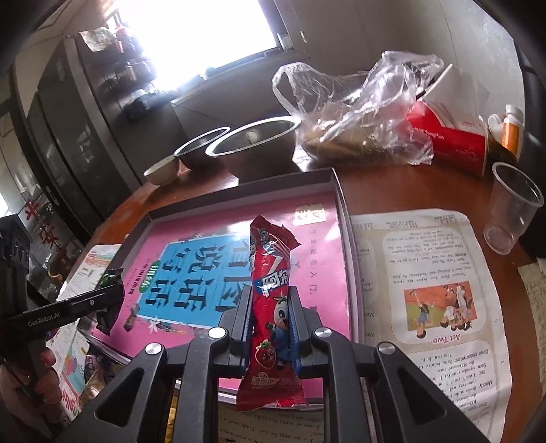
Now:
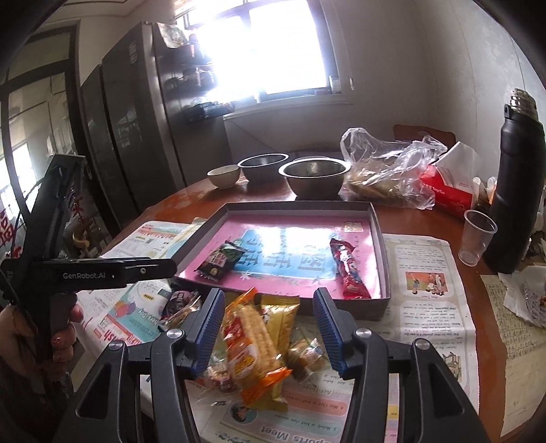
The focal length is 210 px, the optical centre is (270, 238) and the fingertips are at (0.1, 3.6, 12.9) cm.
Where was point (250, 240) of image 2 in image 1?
[167, 261]
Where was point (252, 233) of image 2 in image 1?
[171, 250]
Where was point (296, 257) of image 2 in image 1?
[216, 288]
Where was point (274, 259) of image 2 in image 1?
[187, 295]
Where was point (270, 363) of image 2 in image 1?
out of view
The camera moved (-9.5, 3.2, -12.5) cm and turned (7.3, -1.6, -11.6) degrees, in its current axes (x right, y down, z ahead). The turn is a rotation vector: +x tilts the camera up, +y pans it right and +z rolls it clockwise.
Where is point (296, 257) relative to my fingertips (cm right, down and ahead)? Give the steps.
In image 1: (216, 288)
Lens distortion: small
Corrected for the turn = (216, 288) rotated by (-7.3, 1.6, 11.6) degrees = (208, 305)
Parallax in x = 208 − 296 = -88 px
Pixels from centre = 208 − 270 = -62 px
Depth = (focal length × move right − pixels from centre × move ahead) / parallax = (210 × (-9.5) − (-62) × (-12.5)) / (-88) = (-1995 − 775) / (-88) = -2770 / (-88) = 31.5 cm
Right of the camera = (x − centre x) × depth / focal length = (296 − 270) × 31.5 / 210 = 3.9 cm
Down from the camera = (y − centre y) × depth / focal length = (257 − 238) × 31.5 / 210 = 2.9 cm
From the fingertips = (right, down, depth) − fingertips = (3.9, 2.9, 31.5) − (0.1, 3.6, 12.9) = (3.8, -0.7, 18.6) cm
Would closing now pinch that exact spot? no
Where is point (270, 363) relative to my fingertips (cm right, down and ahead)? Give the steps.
In image 1: out of view, so can't triangulate
Depth ≈ 13.9 cm
Right of the camera ≈ 0.0 cm
Down from the camera ≈ 9.5 cm
From the fingertips = (right, down, depth) − fingertips = (0.0, 9.5, 13.9) − (0.1, 3.6, 12.9) = (-0.1, 5.9, 1.0) cm
Would closing now pinch that exact spot? no
